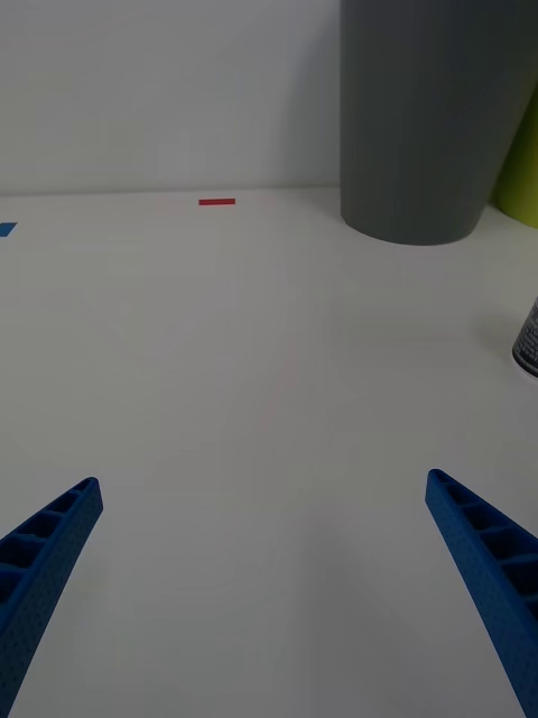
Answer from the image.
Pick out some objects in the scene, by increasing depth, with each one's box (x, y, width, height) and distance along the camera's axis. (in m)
1. dark gray bin: [341, 0, 197, 245]; 0.366 m
2. red tape strip: [198, 199, 37, 7]; 0.552 m

